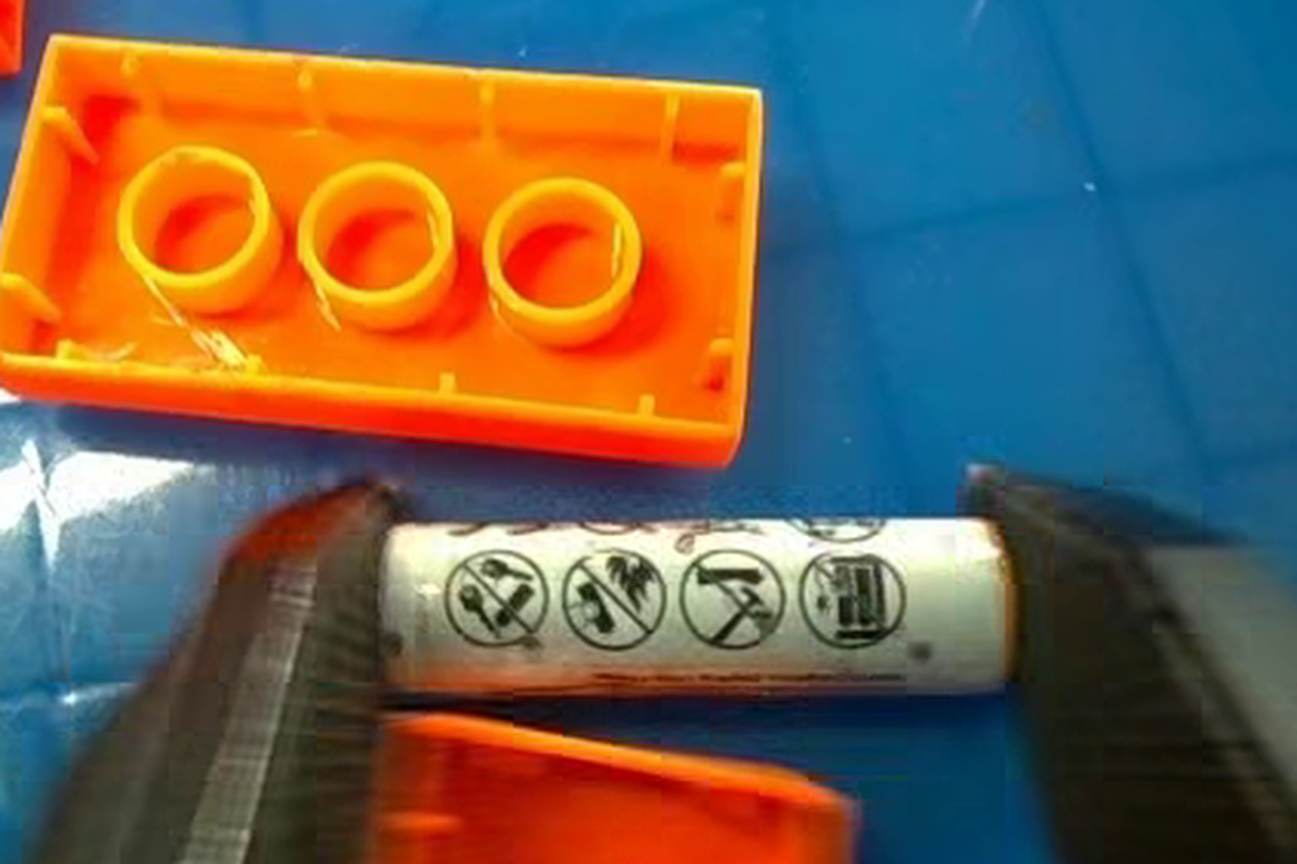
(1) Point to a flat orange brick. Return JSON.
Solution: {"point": [394, 284]}
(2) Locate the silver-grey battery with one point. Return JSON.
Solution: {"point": [696, 607]}
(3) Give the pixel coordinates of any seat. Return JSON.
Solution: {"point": null}
